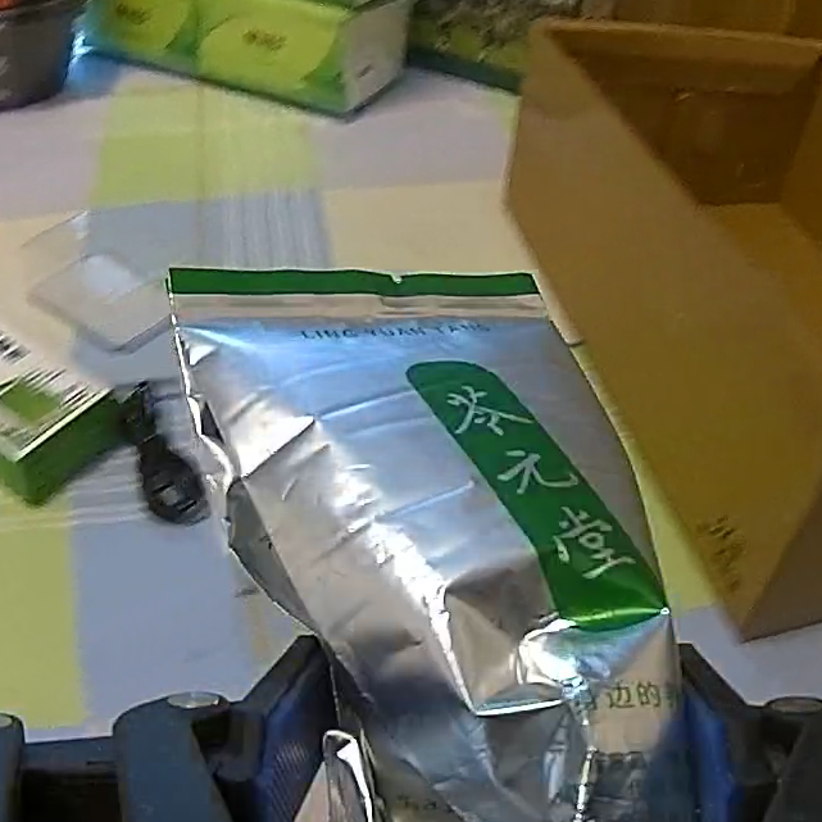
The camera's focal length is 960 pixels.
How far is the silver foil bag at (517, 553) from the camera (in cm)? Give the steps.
Real span ≈ 5.3 cm
Edge pixels: (292, 616), (642, 519)
Span in pixels = sqrt((642 - 292)^2 + (616 - 519)^2) = 363 px
Depth = focal length * real span / span in pixels = 960 * 5.3 / 363 = 14.0 cm
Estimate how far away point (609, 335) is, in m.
0.46
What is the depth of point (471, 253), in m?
0.55
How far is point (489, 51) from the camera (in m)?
0.70
